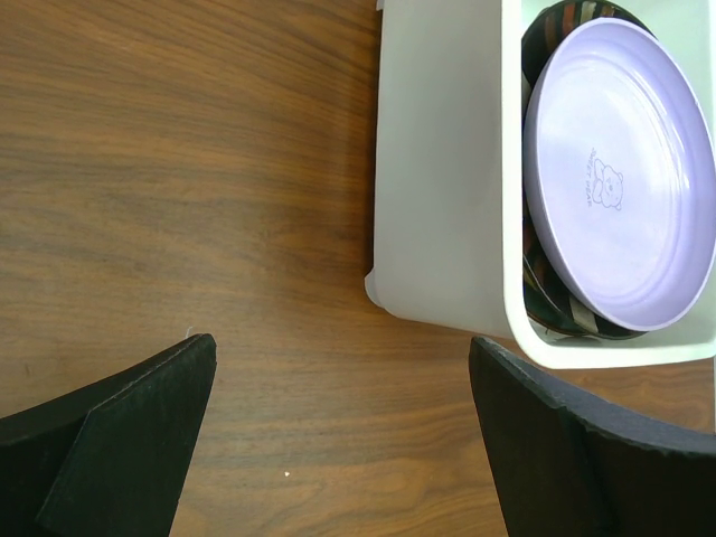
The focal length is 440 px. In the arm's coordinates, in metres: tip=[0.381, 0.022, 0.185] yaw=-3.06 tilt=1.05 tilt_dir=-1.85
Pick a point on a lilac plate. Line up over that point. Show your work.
Lilac plate: at (620, 170)
Spot straight below the gripper: (215, 329)
Error right in the picture ~ 0.235 m
Error up in the picture ~ 0.112 m
Picture right, in the arm's axes = (cos(yaw), sin(yaw)) = (cos(-3.06), sin(-3.06)) = (-0.997, -0.082)
Picture up, in the arm's axes = (-sin(yaw), cos(yaw)) = (0.082, -0.997)
Move = error right * picture right + error up * picture up = 0.235 * (-0.997, -0.082) + 0.112 * (0.082, -0.997) = (-0.225, -0.131) m
Goal = tip + move = (0.381, 0.022) + (-0.225, -0.131) = (0.156, -0.109) m
Length of the move = sqrt((-0.225)**2 + (-0.131)**2) = 0.260 m
Lined up to begin with (within 0.02 m)? 0.260 >= 0.02, so no
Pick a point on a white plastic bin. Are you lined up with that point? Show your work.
White plastic bin: at (449, 156)
Spot straight below the gripper: (215, 329)
Error right in the picture ~ 0.102 m
Error up in the picture ~ 0.104 m
Picture right, in the arm's axes = (cos(yaw), sin(yaw)) = (cos(-3.06), sin(-3.06)) = (-0.997, -0.082)
Picture up, in the arm's axes = (-sin(yaw), cos(yaw)) = (0.082, -0.997)
Move = error right * picture right + error up * picture up = 0.102 * (-0.997, -0.082) + 0.104 * (0.082, -0.997) = (-0.093, -0.112) m
Goal = tip + move = (0.381, 0.022) + (-0.093, -0.112) = (0.288, -0.090) m
Length of the move = sqrt((-0.093)**2 + (-0.112)**2) = 0.146 m
Lined up (within 0.02 m)? 0.146 >= 0.02, so no
